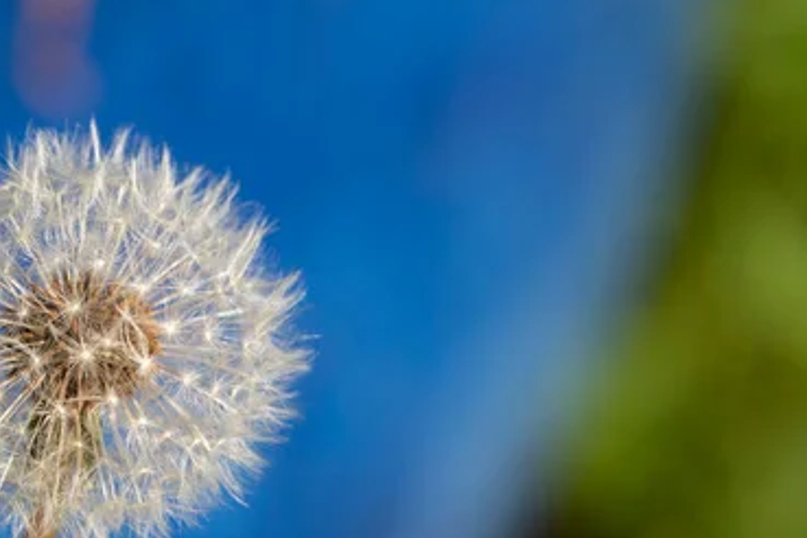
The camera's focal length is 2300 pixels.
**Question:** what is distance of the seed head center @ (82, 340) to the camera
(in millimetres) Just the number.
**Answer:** 210

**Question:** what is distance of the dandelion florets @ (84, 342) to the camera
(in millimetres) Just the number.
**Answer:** 209

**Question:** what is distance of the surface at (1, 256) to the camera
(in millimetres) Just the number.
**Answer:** 223

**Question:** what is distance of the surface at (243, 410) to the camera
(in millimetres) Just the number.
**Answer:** 231

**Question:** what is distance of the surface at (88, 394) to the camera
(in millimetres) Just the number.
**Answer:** 207

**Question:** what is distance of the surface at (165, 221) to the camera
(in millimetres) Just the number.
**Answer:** 236

